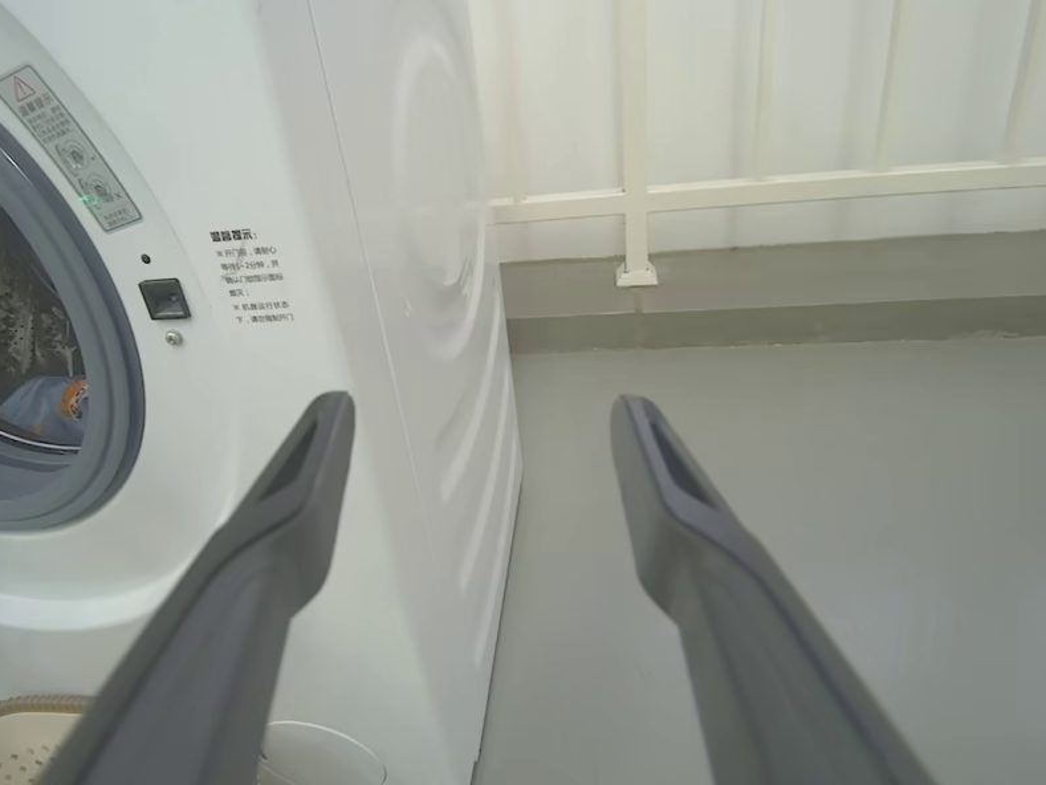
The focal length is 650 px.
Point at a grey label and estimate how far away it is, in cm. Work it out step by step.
Pixel: (24, 90)
Edges: (10, 72), (128, 225)
Size in pixels = sqrt((128 - 10)^2 + (225 - 72)^2) = 193 px
Physical size ≈ 8.4 cm
Distance from the camera = focal length * physical size / size in pixels = 650 * 8.4 / 193 = 28.3 cm
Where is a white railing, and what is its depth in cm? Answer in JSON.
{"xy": [1014, 170], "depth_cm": 94.3}
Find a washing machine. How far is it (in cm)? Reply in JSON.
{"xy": [55, 210], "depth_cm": 31.6}
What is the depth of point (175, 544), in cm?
41.4
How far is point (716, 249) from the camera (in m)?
1.16
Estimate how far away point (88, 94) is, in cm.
26.5
